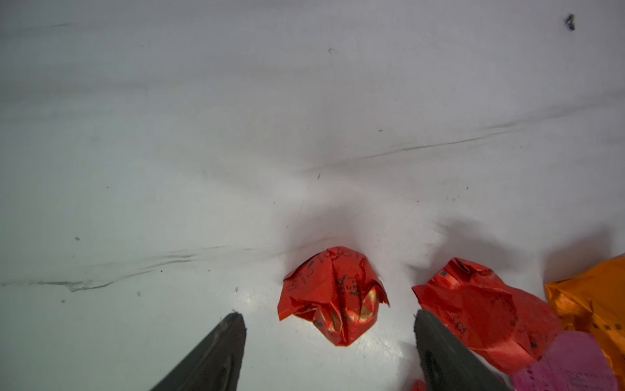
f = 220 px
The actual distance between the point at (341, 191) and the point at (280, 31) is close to 0.11 m.
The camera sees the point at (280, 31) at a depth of 0.14 m.
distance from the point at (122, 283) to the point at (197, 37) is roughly 0.17 m
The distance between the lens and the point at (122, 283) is 0.16 m.
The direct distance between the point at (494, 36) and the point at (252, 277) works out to 0.23 m.
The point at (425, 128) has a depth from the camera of 0.15 m.
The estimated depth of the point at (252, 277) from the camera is 0.16 m.
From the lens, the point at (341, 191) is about 0.16 m away.
